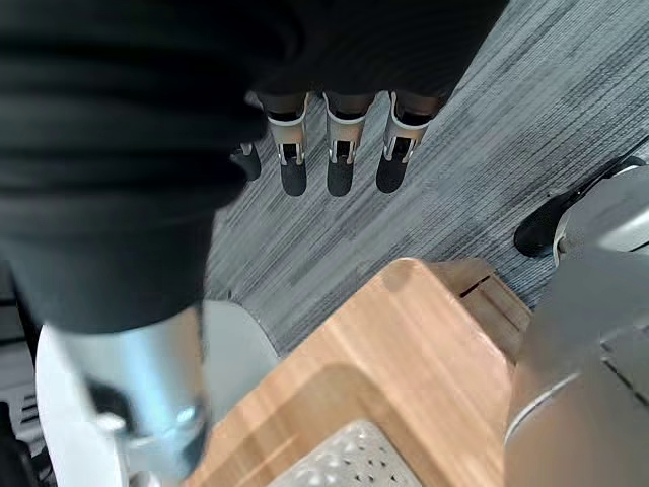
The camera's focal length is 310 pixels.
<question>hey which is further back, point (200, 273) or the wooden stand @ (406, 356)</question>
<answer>wooden stand @ (406, 356)</answer>
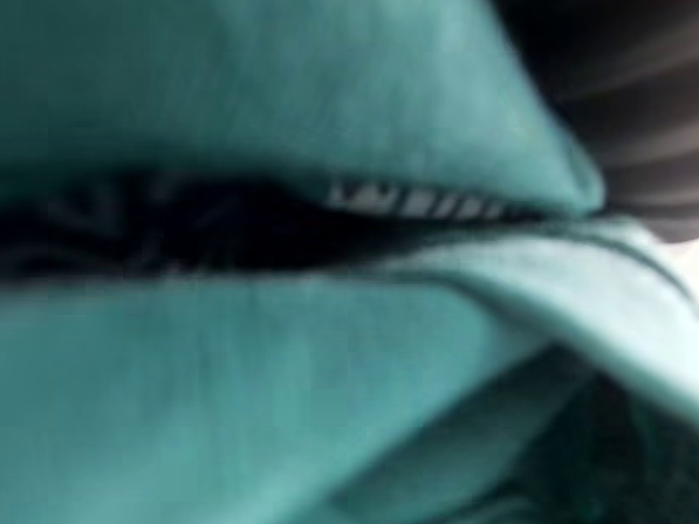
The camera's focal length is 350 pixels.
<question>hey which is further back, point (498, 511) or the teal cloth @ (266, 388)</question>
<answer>point (498, 511)</answer>
